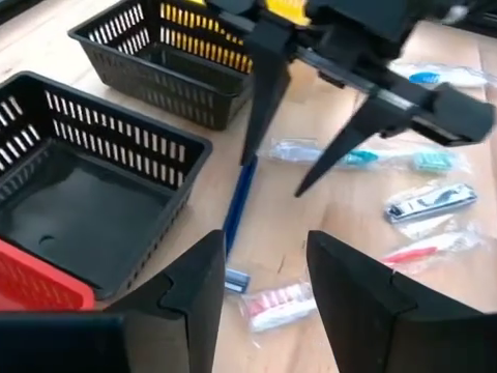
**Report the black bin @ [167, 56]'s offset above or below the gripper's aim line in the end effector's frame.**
Up by 6.7 centimeters.

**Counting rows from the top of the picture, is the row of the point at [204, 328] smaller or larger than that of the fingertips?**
Larger.

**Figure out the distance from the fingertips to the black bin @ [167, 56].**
30.1 centimeters.

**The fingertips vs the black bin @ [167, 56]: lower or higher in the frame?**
Lower.

